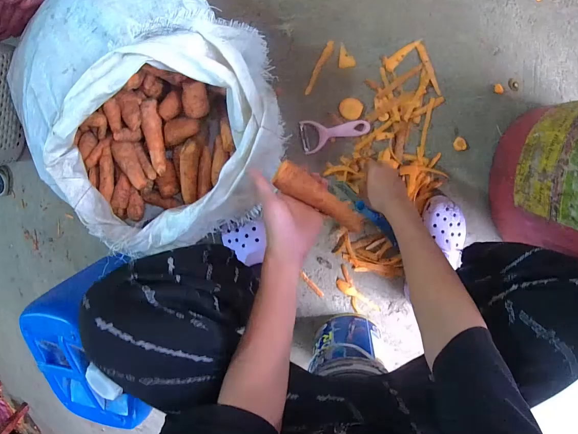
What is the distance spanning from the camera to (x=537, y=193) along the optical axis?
1.247 ft

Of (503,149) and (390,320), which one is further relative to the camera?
(390,320)

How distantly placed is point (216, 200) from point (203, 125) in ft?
0.656

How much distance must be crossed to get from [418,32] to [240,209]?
1.681 feet

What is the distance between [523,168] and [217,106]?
1.997 feet

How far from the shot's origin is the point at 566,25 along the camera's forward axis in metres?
0.441

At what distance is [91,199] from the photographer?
0.535 meters

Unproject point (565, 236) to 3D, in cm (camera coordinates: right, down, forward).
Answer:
(37.5, 2.3, 30.8)

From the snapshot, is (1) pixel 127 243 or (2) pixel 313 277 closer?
(1) pixel 127 243

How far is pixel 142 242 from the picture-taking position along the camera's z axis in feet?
1.890

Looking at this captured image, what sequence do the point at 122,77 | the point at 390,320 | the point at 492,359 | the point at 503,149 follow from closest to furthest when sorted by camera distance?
the point at 492,359 < the point at 122,77 < the point at 503,149 < the point at 390,320

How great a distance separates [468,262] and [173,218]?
20.41 inches

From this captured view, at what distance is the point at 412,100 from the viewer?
566 millimetres

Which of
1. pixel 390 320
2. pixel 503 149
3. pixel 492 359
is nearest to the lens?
pixel 492 359

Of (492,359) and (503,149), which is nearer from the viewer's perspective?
(492,359)

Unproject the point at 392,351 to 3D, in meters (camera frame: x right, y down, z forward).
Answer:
(0.229, 0.304, 0.640)

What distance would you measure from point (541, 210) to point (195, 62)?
1.915 ft

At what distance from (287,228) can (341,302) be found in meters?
0.366

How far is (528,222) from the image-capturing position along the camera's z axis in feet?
1.368

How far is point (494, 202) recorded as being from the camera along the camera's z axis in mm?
564

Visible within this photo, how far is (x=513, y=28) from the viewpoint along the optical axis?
48.1 centimetres

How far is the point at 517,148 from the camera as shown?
0.489m

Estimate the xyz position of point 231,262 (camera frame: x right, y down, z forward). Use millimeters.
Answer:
(-99, 76, 528)
